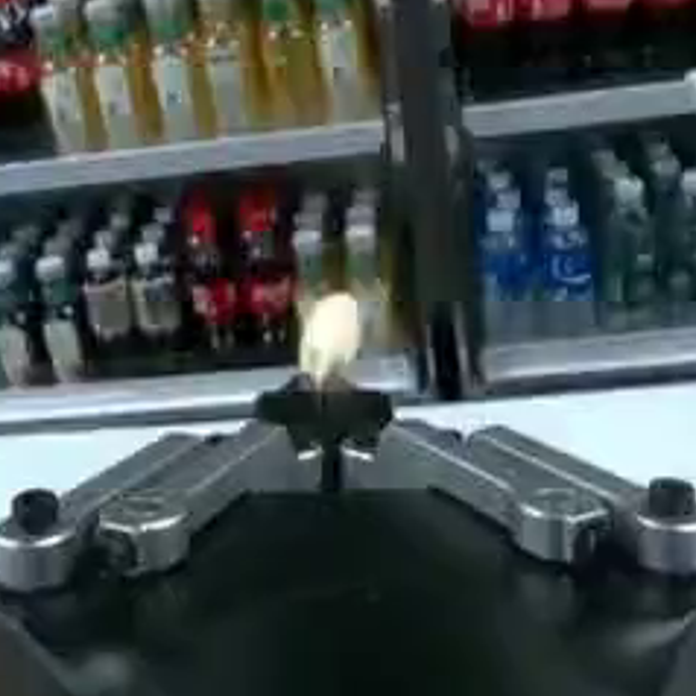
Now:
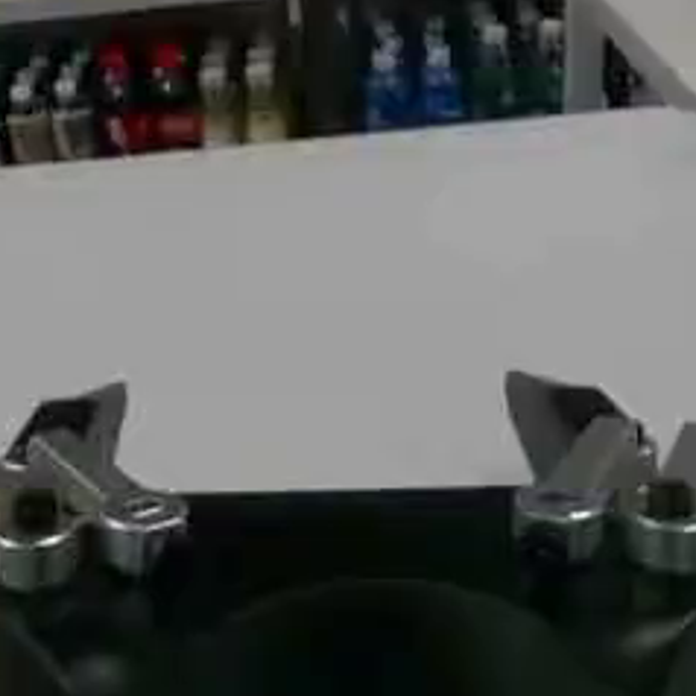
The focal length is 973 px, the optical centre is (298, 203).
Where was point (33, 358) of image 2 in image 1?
out of view
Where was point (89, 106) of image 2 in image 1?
[171, 273]
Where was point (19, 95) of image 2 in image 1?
[96, 260]
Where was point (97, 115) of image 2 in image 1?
[180, 282]
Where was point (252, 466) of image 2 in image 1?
out of view
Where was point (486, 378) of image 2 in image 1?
out of view
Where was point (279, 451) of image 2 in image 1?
out of view
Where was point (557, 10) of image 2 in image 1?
out of view
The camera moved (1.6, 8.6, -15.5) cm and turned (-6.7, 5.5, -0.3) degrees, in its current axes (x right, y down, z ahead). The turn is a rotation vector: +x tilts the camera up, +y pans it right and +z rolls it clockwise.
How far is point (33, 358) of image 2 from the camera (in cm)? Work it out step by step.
Same point in image 1: out of view, so can't triangulate
Depth by eye ≈ 45.7 cm
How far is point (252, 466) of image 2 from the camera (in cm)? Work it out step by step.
Same point in image 1: out of view, so can't triangulate
Depth by eye ≈ 37.9 cm
